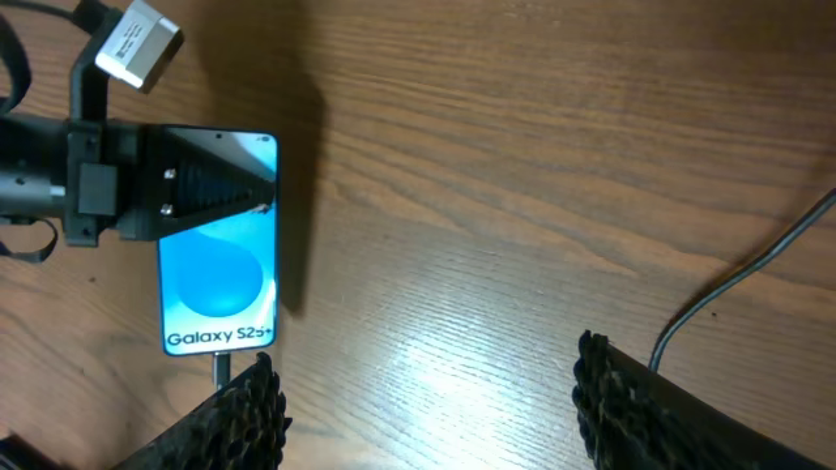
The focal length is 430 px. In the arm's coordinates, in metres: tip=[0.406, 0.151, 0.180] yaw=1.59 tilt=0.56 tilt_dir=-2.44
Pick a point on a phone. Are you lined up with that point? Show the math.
Phone: pixel (218, 273)
Where the gripper would land: (525, 288)
Offset right in the image ≈ -0.196 m
Offset up in the image ≈ 0.007 m
Image right, in the arm's axes = (cos(yaw), sin(yaw)) = (cos(1.59), sin(1.59)) = (-0.019, 1.000)
Image up, in the arm's axes = (-sin(yaw), cos(yaw)) = (-1.000, -0.019)
Move = offset right × image right + offset up × image up = -0.196 × (-0.019, 1.000) + 0.007 × (-1.000, -0.019) = (-0.003, -0.196) m
Goal = tip + move = (0.406, 0.151) + (-0.003, -0.196) = (0.403, -0.045) m
Distance to move = √((-0.003)² + (-0.196)²) = 0.196 m
Lined up (within 0.02 m)? 0.196 ≥ 0.02, so no
